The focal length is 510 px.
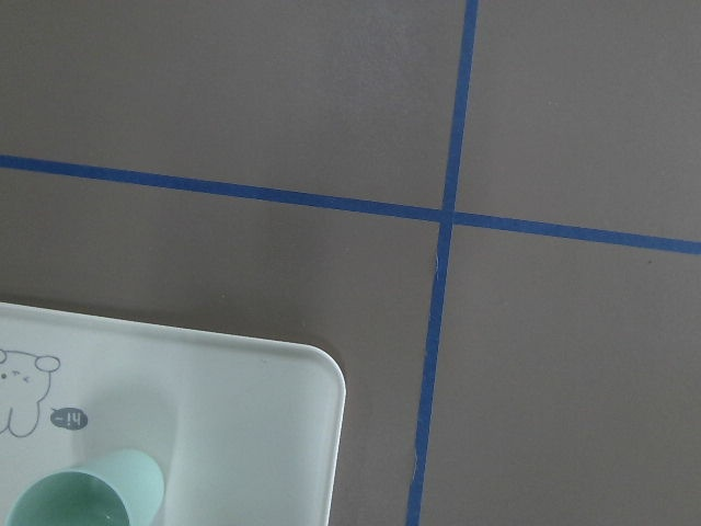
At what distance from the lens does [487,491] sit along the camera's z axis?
381 millimetres

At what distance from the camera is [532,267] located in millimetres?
396

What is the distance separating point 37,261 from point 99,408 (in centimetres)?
12.4

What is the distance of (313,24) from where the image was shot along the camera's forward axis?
16.25 inches

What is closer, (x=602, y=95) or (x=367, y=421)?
(x=367, y=421)

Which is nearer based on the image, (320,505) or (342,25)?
(320,505)

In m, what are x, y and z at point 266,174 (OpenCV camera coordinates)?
(-0.067, -0.069, 0.401)

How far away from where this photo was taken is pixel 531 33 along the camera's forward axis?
414mm

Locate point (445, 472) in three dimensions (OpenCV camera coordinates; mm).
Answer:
(71, 160, 382)

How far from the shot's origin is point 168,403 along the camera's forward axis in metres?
0.382

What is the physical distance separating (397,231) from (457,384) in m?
0.126

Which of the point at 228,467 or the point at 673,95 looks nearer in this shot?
the point at 228,467

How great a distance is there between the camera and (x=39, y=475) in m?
0.376

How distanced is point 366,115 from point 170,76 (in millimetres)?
161

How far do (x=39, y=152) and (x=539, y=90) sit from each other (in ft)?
1.324

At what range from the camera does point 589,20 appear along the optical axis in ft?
1.362

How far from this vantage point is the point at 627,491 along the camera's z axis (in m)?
0.382

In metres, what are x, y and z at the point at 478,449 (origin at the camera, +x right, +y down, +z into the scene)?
(0.097, 0.143, 0.384)

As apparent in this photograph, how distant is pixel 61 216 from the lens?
1.301 feet

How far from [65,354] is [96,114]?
0.190 meters

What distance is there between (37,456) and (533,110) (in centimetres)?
46.8
